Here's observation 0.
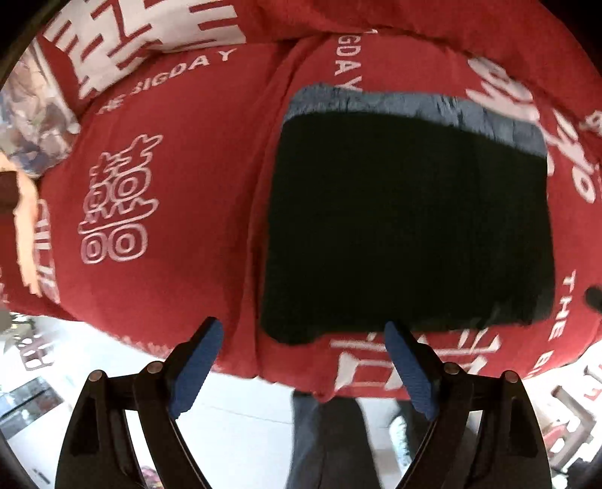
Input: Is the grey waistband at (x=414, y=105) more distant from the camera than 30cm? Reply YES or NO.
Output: NO
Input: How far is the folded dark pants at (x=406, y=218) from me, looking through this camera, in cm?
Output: 13.9
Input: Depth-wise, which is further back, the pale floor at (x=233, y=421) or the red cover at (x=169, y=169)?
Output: pale floor
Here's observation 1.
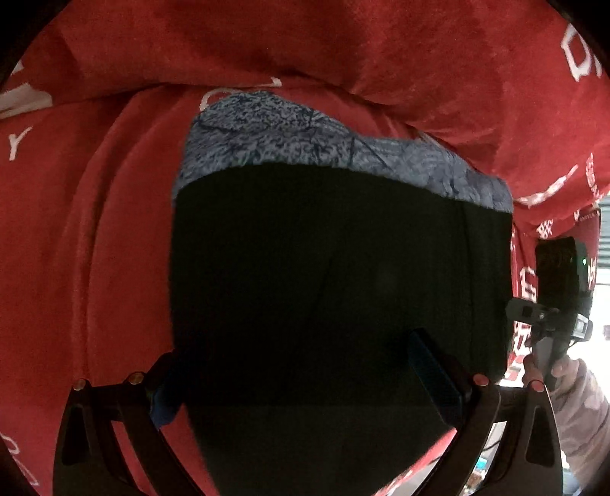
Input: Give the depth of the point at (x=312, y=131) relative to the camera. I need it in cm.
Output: 7.2
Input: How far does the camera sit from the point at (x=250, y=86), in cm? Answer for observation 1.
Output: 13.5
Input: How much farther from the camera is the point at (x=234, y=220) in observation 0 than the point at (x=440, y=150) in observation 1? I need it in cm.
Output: 12.9
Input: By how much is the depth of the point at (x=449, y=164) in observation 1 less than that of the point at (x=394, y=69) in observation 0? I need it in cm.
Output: 9.1
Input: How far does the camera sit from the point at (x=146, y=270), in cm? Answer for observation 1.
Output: 10.8
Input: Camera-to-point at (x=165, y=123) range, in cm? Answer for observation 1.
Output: 11.6
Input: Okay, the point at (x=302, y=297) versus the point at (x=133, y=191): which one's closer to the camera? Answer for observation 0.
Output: point at (x=302, y=297)
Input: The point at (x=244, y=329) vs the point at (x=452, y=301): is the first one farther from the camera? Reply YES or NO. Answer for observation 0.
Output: YES
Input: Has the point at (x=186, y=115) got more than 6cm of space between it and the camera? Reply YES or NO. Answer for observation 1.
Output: YES
